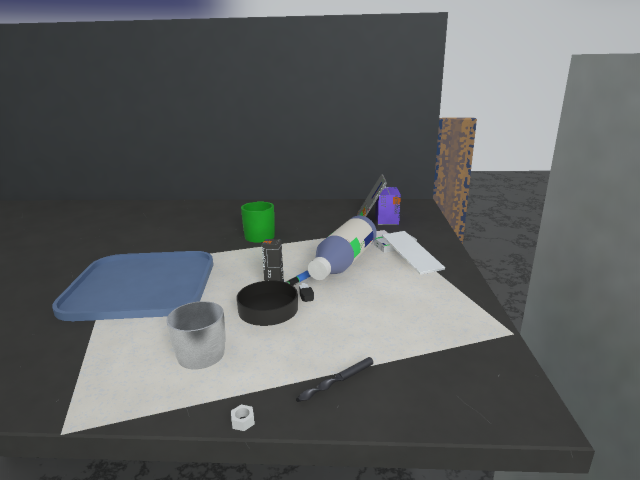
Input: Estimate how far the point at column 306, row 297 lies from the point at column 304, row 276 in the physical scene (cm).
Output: roughly 6.3 centimeters
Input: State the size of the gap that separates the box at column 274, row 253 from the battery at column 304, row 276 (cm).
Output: roughly 0.5 centimeters
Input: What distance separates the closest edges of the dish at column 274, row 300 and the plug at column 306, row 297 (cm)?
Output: roughly 0.8 centimeters
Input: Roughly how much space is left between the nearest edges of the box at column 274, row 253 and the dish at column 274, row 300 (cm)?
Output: roughly 1.5 centimeters
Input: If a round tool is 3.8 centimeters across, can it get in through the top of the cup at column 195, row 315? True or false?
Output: true
